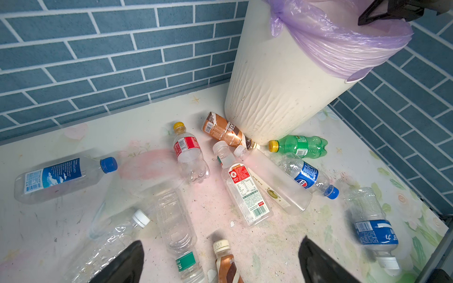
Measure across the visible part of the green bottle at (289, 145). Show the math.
Actual span: about 16.3 cm
Edge pixels: (268, 145), (324, 147)
Span in pixels = sqrt((324 - 268)^2 + (147 - 145)^2) = 56 px
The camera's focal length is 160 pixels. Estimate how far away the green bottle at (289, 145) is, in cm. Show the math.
Depth = focal length * actual span / span in pixels = 160 * 16.3 / 56 = 46.6 cm
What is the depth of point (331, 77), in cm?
24.2
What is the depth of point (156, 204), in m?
0.364
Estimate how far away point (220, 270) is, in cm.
29.7
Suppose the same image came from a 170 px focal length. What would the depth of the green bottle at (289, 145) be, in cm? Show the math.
Depth = focal length * actual span / span in pixels = 170 * 16.3 / 56 = 49.5 cm
